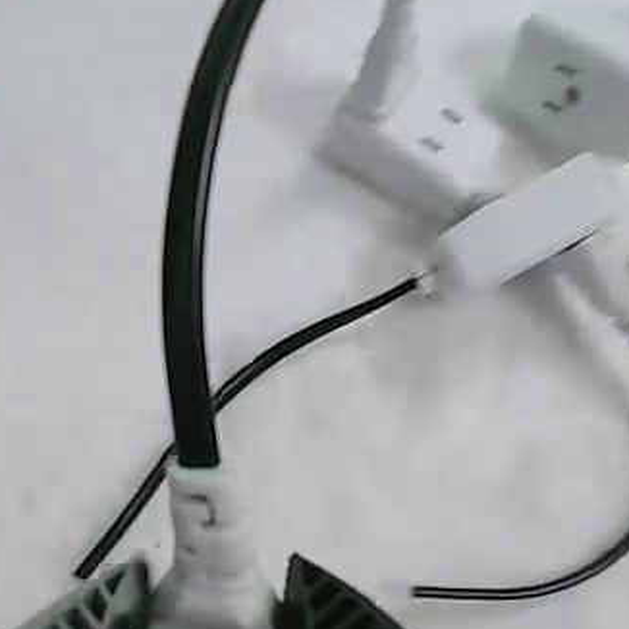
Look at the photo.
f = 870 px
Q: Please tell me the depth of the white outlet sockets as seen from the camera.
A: 0.229m
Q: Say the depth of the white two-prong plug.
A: 0.118m
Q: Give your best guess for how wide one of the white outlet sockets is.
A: 0.020m
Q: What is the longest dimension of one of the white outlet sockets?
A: 0.052m
